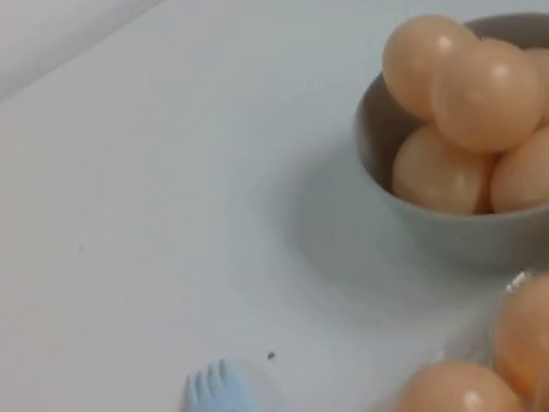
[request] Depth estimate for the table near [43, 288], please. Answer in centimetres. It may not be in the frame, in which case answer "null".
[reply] Approximately 51.3 centimeters.
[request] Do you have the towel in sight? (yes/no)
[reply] no
